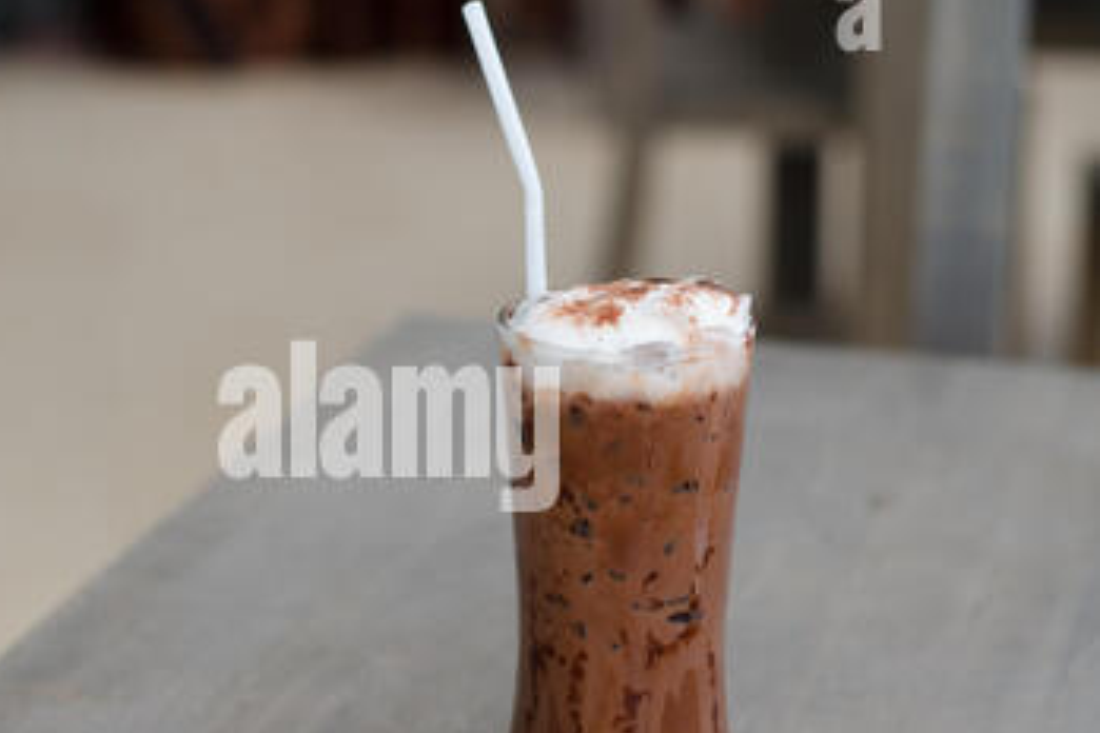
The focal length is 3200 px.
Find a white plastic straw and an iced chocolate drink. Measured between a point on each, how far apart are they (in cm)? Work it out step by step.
White plastic straw: at (513, 140), depth: about 91.3 cm
Iced chocolate drink: at (630, 586), depth: about 92.1 cm
Difference across the image: about 13.2 cm
Depth difference = 92.1 - 91.3 = 0.8 cm
Total distance = sqrt(difference across the image^2 + depth difference^2) = sqrt(13.2^2 + 0.8^2) = 13.2 cm
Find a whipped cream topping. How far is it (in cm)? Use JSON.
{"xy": [636, 336], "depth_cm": 89.4}
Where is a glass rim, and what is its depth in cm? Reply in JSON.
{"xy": [627, 355], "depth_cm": 88.7}
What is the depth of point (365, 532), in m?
1.208
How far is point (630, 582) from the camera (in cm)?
92.0
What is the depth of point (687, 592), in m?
0.929
